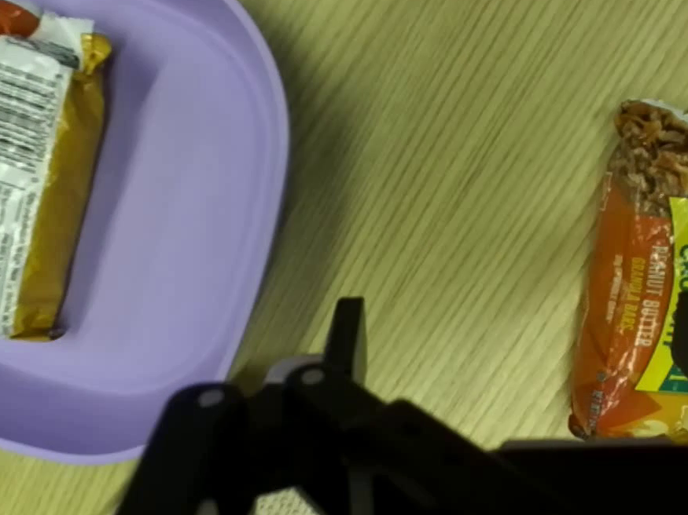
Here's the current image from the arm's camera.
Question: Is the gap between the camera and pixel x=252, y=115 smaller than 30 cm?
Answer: yes

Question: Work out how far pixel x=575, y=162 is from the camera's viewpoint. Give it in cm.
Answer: 20.2 cm

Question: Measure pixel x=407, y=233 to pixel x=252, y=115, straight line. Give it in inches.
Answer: 2.9 in

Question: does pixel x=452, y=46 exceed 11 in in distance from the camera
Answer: no

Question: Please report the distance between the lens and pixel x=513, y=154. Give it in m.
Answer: 0.206 m

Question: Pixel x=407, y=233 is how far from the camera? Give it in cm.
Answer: 21.8 cm

